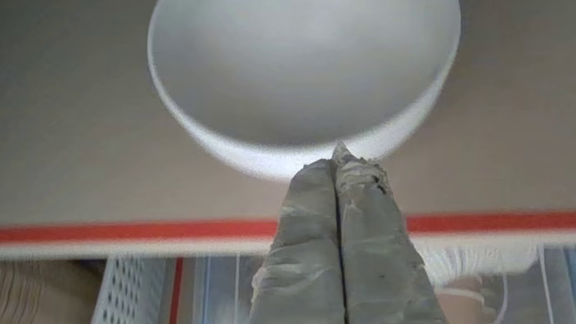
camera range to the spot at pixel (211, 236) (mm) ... 234
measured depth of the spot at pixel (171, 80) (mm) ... 209
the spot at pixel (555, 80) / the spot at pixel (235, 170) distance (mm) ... 156
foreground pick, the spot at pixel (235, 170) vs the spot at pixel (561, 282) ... spot at pixel (235, 170)
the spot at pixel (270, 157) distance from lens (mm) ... 188
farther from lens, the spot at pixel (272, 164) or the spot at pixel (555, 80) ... spot at pixel (555, 80)
